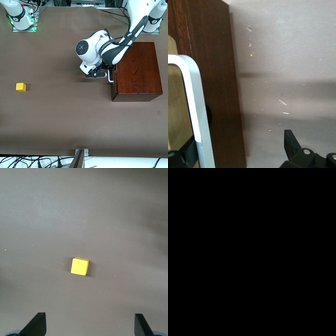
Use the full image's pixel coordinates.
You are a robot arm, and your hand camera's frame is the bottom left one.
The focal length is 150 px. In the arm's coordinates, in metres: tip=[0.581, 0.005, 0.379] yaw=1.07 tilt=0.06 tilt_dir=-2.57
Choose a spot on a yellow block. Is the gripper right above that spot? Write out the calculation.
Yellow block: at (80, 266)
Spot straight below the gripper: (103, 269)
Gap right in the image ≈ -0.074 m
Gap up in the image ≈ 0.018 m
Image right, in the arm's axes = (cos(yaw), sin(yaw)) = (cos(1.07), sin(1.07)) = (0.480, 0.877)
Image up, in the arm's axes = (-sin(yaw), cos(yaw)) = (-0.877, 0.480)
Move = gap right × image right + gap up × image up = -0.074 × (0.480, 0.877) + 0.018 × (-0.877, 0.480) = (-0.051, -0.056) m
Goal = tip + move = (0.581, 0.005) + (-0.051, -0.056) = (0.530, -0.051) m
Length of the move = √((-0.051)² + (-0.056)²) = 0.076 m
Lined up (within 0.02 m)? 0.076 ≥ 0.02, so no
